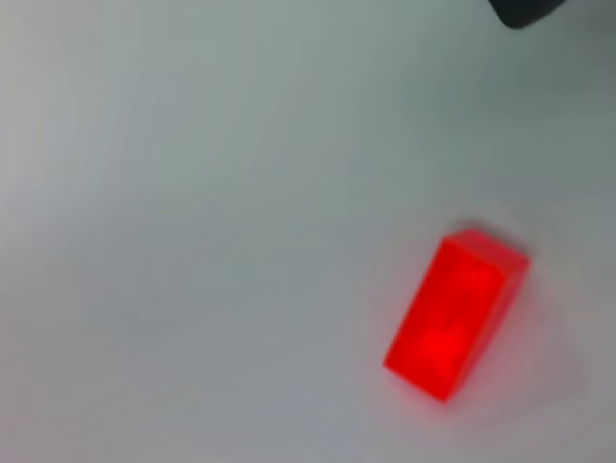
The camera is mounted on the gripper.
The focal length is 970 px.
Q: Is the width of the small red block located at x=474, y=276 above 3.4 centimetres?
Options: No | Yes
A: No
